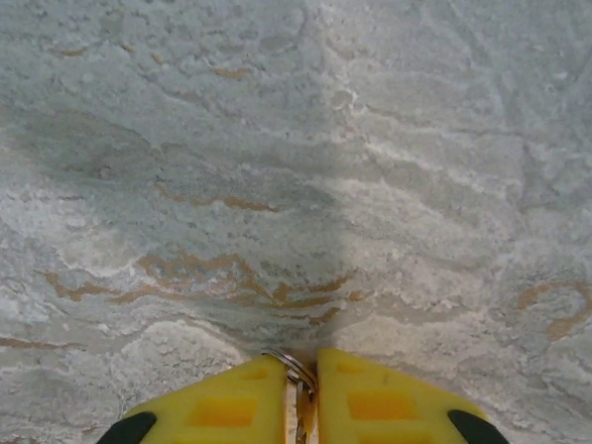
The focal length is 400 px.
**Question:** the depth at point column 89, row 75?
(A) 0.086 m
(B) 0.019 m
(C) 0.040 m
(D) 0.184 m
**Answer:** (A) 0.086 m

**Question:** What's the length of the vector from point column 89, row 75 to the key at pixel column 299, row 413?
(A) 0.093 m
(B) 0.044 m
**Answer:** (A) 0.093 m

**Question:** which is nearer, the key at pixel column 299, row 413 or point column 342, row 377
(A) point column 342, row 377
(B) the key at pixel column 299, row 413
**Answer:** (A) point column 342, row 377

